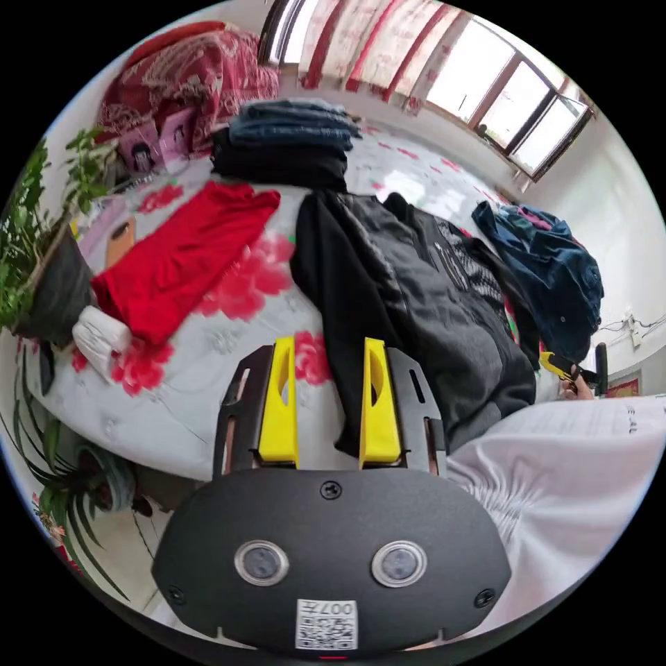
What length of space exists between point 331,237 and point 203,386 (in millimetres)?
291

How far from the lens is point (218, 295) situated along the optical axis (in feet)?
0.842

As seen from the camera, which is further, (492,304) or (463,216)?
(463,216)

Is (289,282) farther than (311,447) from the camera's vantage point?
Yes

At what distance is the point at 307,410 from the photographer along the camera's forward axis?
0.750 feet

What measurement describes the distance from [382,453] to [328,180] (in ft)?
1.760

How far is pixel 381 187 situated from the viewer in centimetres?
49.0

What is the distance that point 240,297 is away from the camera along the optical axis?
0.264m

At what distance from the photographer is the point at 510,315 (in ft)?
1.386

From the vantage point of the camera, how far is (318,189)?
1.308 feet

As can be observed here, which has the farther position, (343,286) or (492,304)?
(492,304)

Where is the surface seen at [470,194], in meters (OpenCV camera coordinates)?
(0.754, -0.814, 0.756)

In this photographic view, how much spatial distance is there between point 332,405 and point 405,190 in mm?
700

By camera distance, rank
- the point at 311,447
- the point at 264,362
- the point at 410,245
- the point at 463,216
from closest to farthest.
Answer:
the point at 264,362
the point at 311,447
the point at 410,245
the point at 463,216

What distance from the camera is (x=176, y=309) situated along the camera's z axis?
218mm

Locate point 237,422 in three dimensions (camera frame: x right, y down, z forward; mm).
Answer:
(-40, 34, 68)

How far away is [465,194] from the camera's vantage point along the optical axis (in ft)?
2.386

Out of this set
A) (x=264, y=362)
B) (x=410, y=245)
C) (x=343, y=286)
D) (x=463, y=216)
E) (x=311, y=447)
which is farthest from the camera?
(x=463, y=216)

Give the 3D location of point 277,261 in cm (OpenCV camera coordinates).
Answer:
(-9.8, -12.8, 29.9)

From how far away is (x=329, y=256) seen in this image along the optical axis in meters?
0.285

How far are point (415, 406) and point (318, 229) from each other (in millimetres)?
321

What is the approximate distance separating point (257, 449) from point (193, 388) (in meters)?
0.212

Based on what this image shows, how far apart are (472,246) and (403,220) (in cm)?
23.1
